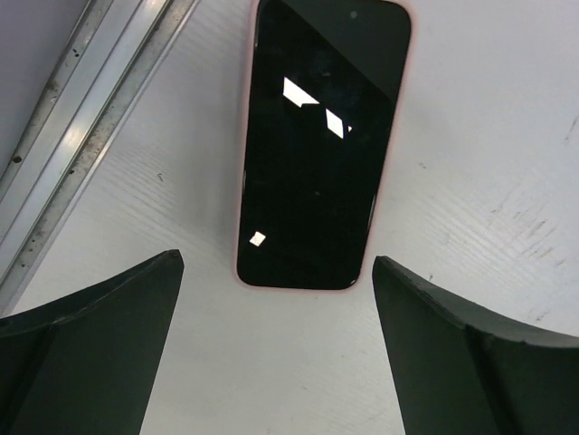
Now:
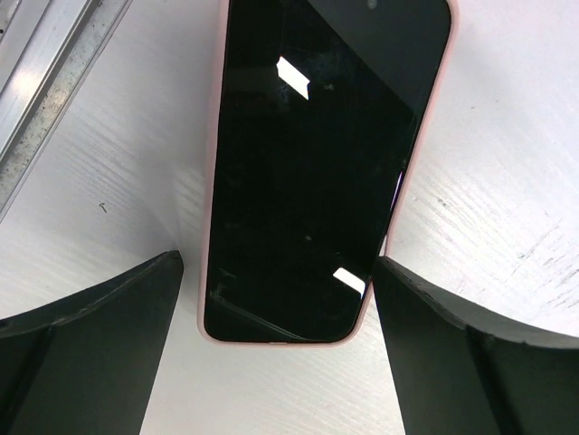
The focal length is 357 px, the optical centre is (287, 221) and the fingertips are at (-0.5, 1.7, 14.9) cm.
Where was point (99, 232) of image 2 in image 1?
[157, 198]
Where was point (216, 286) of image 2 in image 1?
[245, 244]
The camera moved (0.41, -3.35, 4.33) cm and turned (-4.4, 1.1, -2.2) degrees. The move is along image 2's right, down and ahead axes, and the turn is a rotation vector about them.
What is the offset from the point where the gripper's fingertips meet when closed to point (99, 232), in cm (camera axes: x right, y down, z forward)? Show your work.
Match in image 1: (157, 198)
Lens distortion: small
Corrected for the turn = (157, 198) rotated by (4.4, -1.1, 2.2) degrees = (150, 165)
Disparity in y = 165 - 232 = -67 px
Pixels from centre = 165 - 221 = -56 px
Depth = (focal length × move down - pixels from centre × move ahead) / disparity = (357 × (-3.35) - (-56) × 4.33) / (-67) = (-1195.95 - (-242.48)) / (-67) = -953.47 / (-67) = 14.2 cm
Right of the camera = (x - centre x) × depth / focal length = (99 - 287) × 14.2 / 357 = -7.5 cm
Down from the camera = (y - centre y) × depth / focal length = (232 - 221) × 14.2 / 357 = 0.4 cm
From the fingertips = (right, down, depth) - fingertips = (-7.5, 0.4, 14.2) - (-0.5, 1.7, 14.9) = (-7.0, -1.3, -0.7) cm
Would the fingertips close on that exact spot? no
